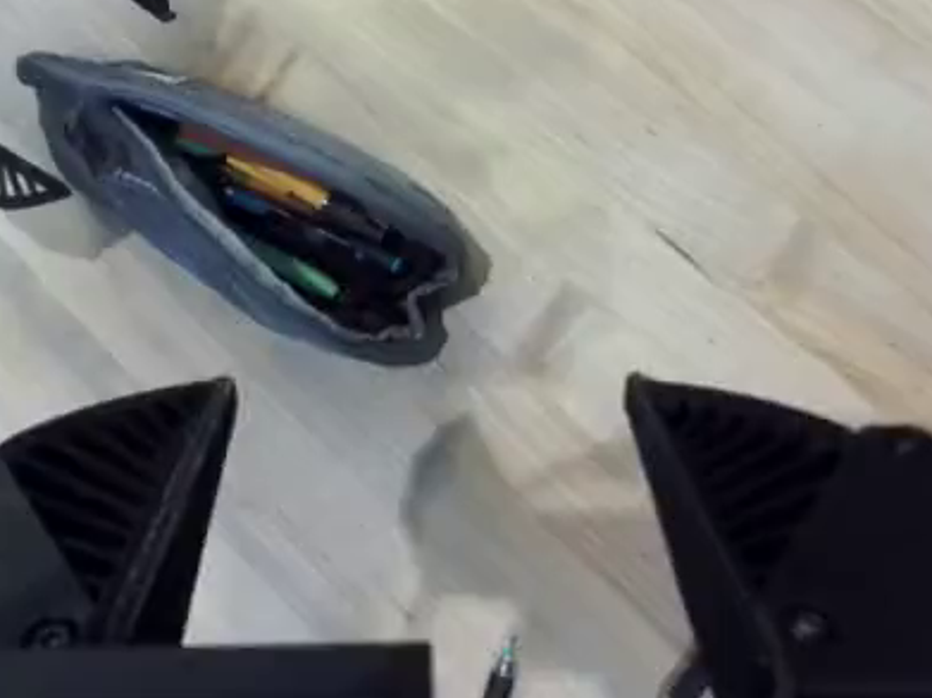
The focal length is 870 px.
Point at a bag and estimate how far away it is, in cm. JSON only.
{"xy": [346, 270], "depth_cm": 39.5}
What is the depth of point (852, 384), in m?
0.378
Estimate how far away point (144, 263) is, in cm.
45.7
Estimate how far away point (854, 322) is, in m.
0.381
